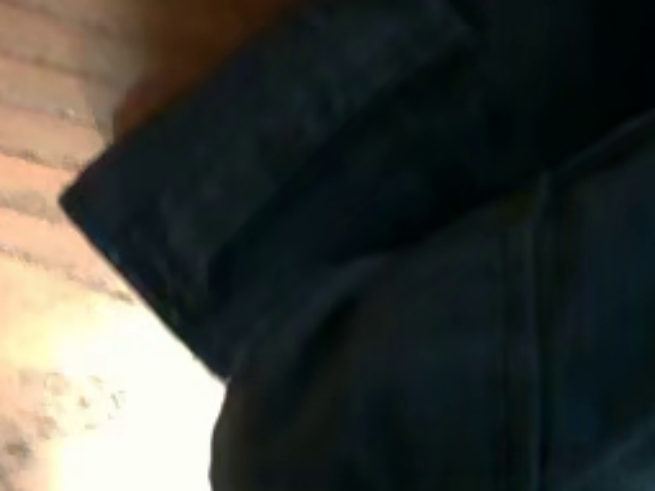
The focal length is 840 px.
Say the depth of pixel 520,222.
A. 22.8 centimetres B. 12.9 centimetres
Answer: B
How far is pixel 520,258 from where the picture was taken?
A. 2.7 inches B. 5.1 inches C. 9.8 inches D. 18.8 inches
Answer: B
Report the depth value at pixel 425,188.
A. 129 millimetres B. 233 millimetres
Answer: A
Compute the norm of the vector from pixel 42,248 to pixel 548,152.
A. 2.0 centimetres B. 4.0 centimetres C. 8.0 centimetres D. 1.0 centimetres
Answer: C
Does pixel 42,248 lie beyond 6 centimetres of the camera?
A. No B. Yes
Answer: B
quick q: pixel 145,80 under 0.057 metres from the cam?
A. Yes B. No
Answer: B
